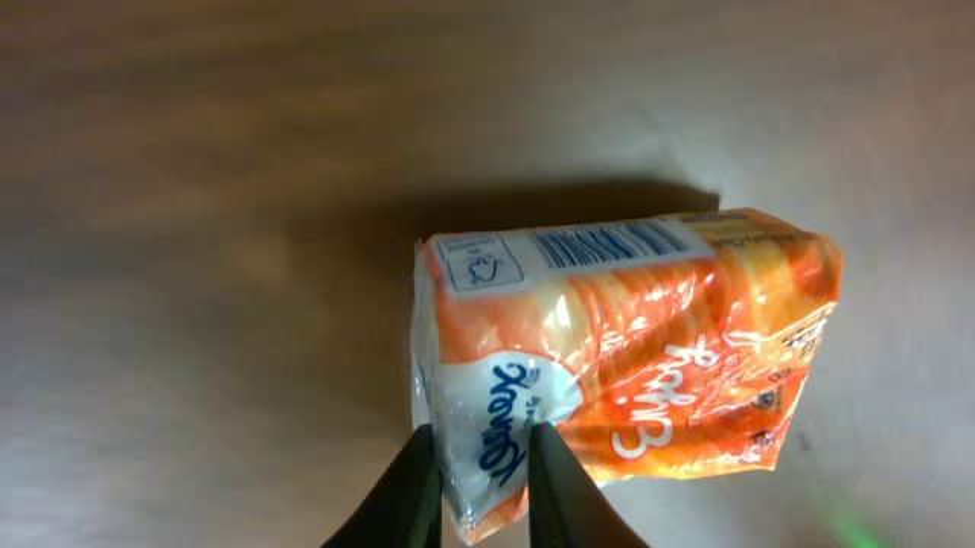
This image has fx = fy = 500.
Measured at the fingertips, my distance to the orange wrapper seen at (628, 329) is 3.8 centimetres.
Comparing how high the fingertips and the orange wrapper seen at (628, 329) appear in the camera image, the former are lower.
